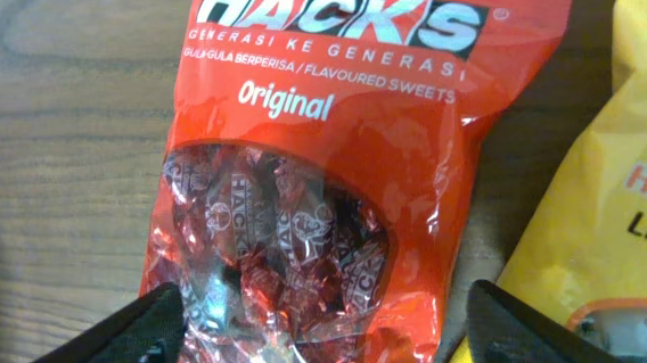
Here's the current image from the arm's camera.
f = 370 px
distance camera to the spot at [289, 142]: 101 mm
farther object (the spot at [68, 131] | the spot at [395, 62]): the spot at [68, 131]
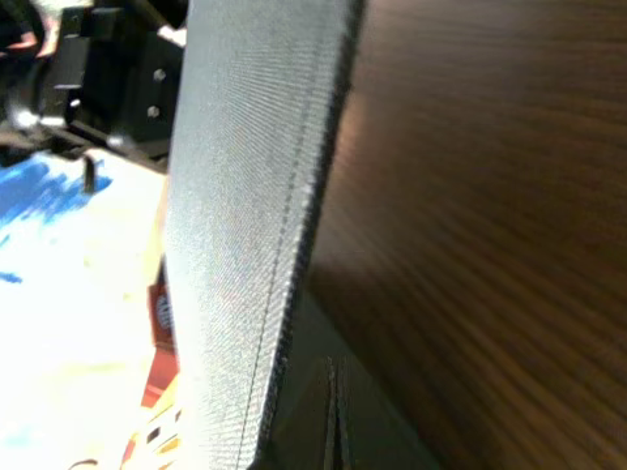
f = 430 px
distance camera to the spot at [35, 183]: 1052 mm
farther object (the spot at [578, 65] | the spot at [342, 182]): the spot at [342, 182]
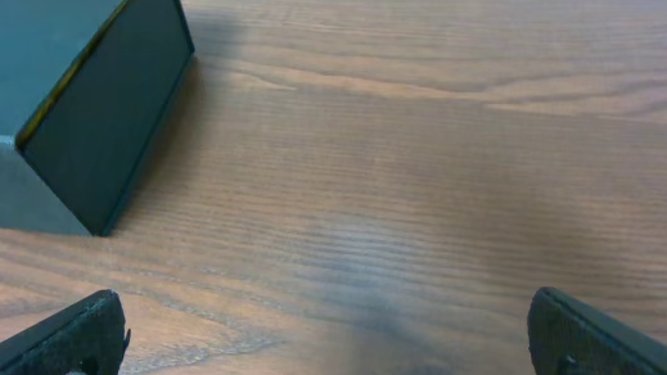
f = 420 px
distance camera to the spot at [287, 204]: 252 mm
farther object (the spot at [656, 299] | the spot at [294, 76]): the spot at [294, 76]
